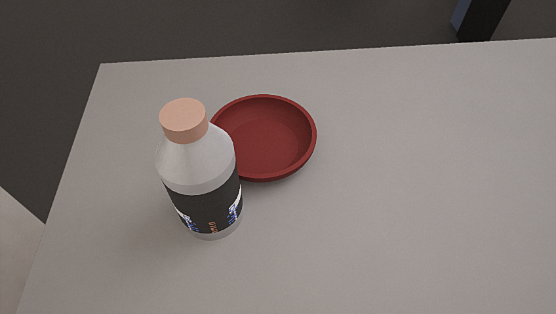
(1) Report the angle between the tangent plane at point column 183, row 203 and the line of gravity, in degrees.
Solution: approx. 0 degrees
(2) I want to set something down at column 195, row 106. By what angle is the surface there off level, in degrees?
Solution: approx. 0 degrees
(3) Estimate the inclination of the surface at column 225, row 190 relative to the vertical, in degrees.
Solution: approx. 0 degrees
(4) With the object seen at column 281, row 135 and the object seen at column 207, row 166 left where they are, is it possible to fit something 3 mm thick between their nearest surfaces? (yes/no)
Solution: yes
